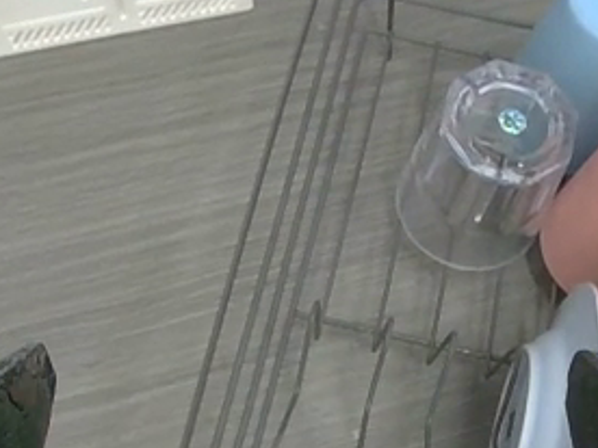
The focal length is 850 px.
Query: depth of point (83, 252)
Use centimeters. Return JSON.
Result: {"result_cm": 48.6}
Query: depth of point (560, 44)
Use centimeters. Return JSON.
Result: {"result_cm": 41.6}
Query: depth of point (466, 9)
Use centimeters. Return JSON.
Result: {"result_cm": 56.3}
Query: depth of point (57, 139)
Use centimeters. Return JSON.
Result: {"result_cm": 51.7}
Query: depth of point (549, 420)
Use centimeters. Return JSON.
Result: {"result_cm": 32.5}
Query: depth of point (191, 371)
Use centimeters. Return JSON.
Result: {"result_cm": 45.7}
